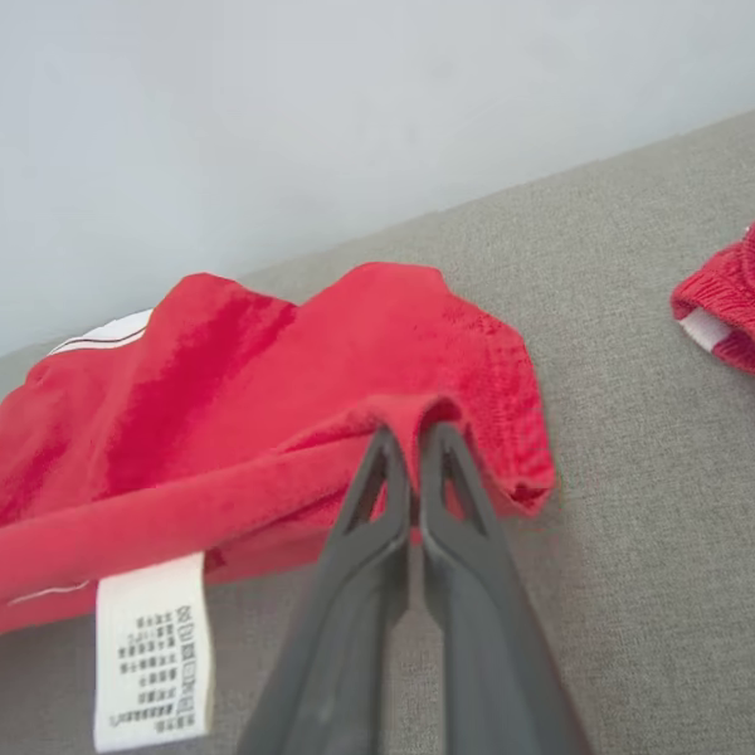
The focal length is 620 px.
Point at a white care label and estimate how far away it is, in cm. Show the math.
Pixel: (155, 652)
Edge pixels: (152, 566), (152, 744)
Size in the image = 744 − 566 = 178 px
Real size ≈ 3.0 cm
Depth = focal length × real size ÷ size in the image = 620 × 3.0 ÷ 178 = 10.4 cm
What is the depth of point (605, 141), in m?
0.534
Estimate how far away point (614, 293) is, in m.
0.294
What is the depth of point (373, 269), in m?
0.342
